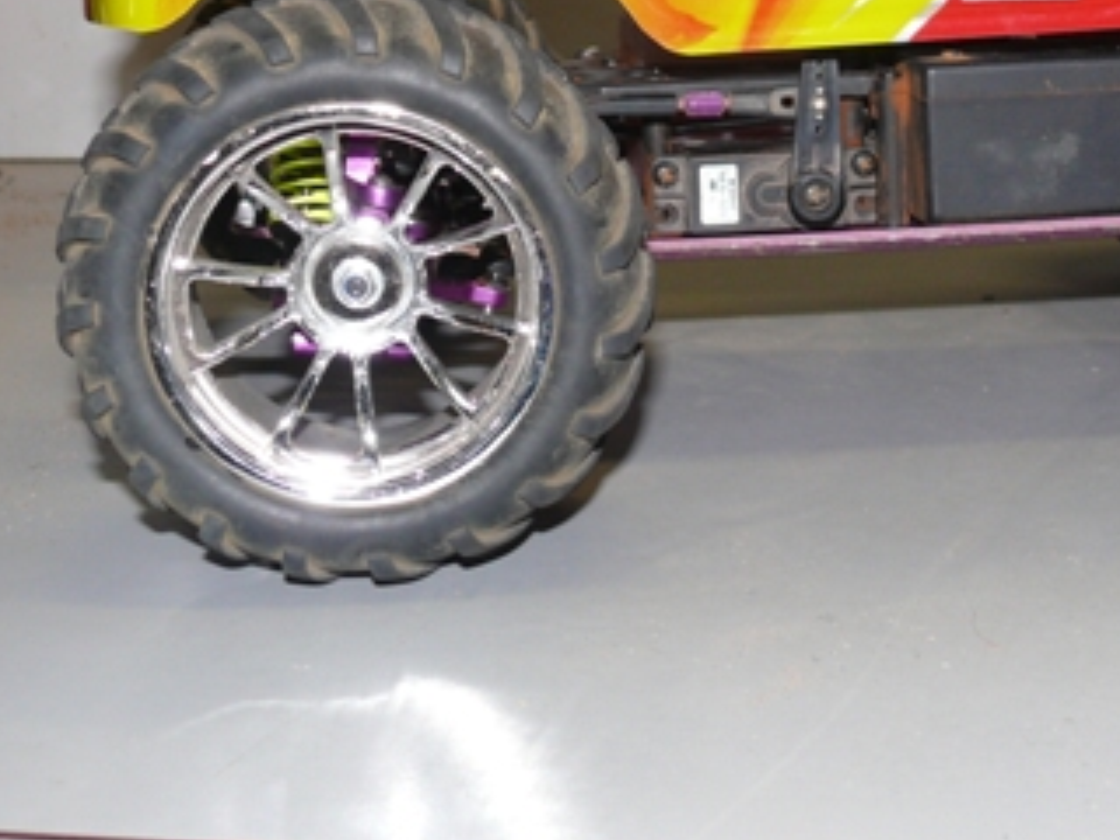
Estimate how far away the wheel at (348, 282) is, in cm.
48.3
